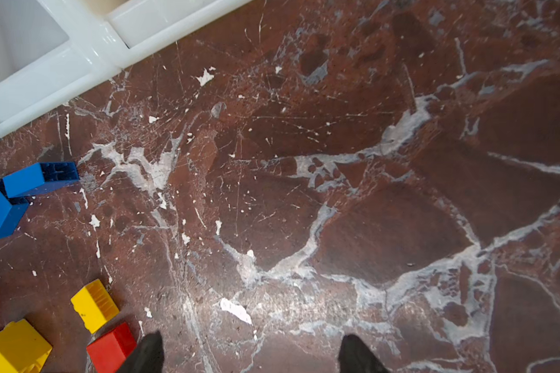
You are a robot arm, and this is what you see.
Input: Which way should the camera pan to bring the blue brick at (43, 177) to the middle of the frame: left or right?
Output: left
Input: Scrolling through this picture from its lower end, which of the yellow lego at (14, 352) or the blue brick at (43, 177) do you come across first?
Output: the yellow lego
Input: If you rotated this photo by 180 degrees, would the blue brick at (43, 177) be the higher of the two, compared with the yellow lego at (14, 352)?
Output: no
